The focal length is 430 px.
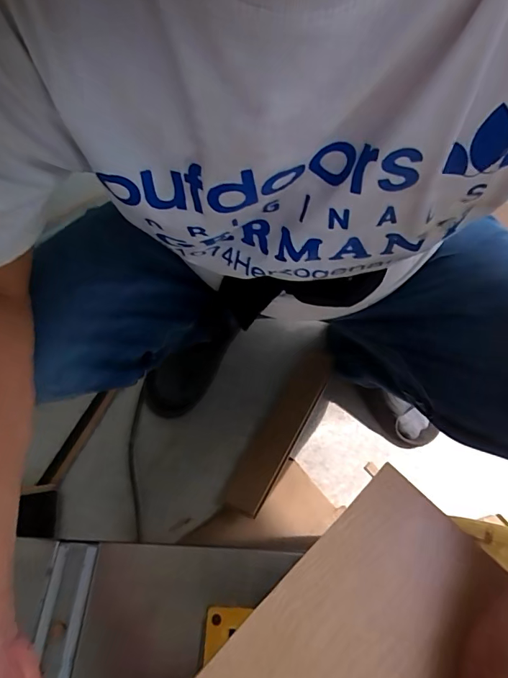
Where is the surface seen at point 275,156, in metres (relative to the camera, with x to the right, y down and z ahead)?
(0.012, -0.102, 0.239)

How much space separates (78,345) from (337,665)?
314mm

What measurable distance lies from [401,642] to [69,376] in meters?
0.325

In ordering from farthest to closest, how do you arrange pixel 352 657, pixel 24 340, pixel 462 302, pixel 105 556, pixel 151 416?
pixel 151 416 → pixel 462 302 → pixel 105 556 → pixel 24 340 → pixel 352 657

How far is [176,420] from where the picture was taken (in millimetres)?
741

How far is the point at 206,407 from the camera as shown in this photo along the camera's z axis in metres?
0.757

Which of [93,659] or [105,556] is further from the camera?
[105,556]

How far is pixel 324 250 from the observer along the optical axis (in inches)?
12.52

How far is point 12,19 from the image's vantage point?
0.646 feet

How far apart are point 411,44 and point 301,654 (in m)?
0.304

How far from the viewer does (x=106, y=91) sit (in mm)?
220

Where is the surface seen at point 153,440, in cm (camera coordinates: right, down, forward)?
(-16.9, 17.0, 71.9)

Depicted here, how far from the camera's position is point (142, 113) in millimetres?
230

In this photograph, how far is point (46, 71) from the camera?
20.9 cm

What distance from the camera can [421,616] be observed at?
0.812 ft

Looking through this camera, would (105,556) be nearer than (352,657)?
No

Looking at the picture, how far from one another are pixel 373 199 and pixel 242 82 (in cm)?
11.1

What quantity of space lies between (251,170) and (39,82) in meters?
0.117

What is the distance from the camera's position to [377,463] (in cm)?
71.1

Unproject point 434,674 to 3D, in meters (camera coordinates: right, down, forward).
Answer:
(0.097, 0.180, 0.230)

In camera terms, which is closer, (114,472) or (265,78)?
(265,78)

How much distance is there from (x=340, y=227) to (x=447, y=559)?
228 millimetres

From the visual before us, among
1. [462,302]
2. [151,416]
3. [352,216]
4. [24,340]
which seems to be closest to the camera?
[352,216]
